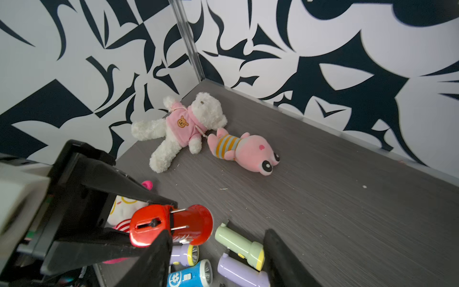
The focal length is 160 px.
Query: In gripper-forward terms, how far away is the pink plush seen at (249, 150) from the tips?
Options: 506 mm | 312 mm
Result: 312 mm
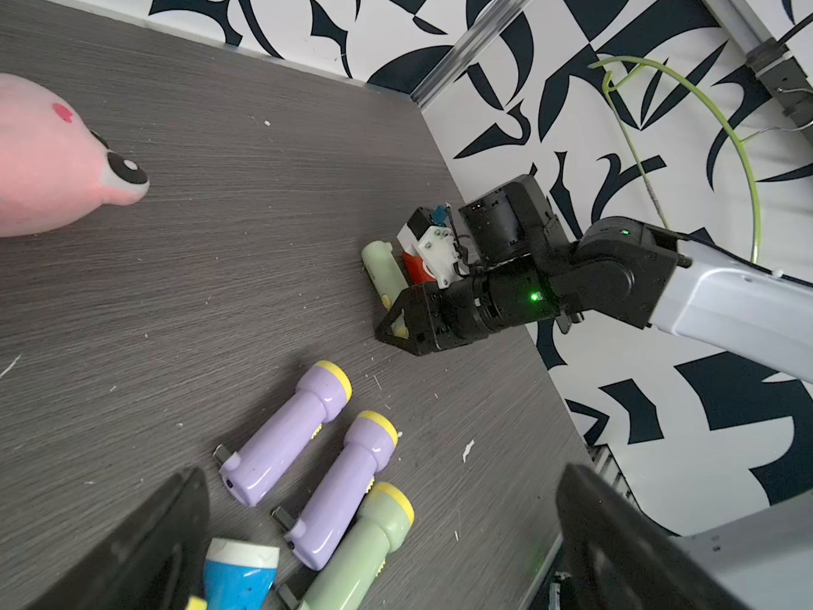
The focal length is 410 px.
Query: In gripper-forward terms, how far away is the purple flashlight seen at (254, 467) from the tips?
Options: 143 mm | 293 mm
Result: 143 mm
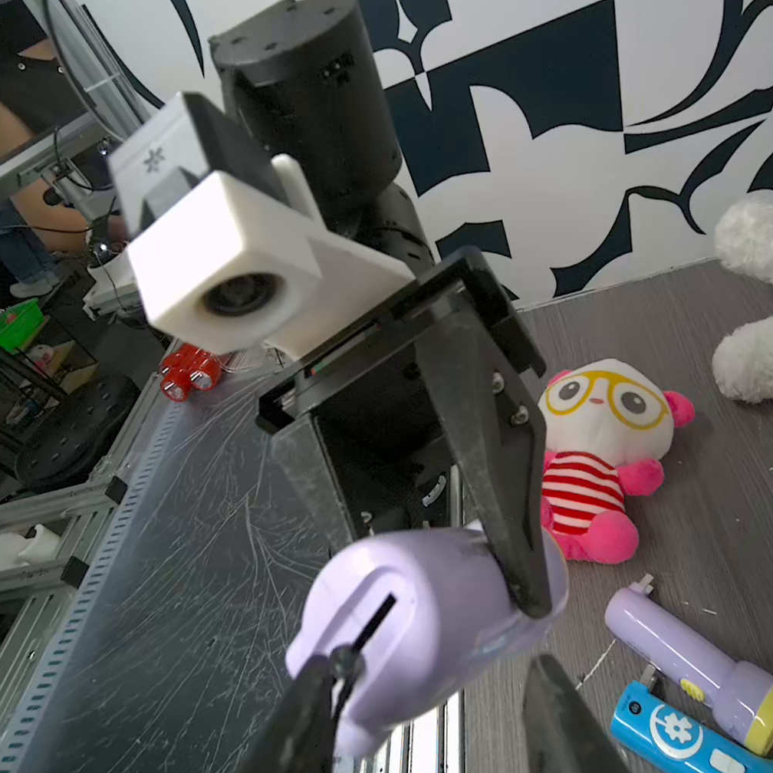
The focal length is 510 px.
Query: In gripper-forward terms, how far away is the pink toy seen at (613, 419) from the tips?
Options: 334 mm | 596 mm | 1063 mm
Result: 334 mm
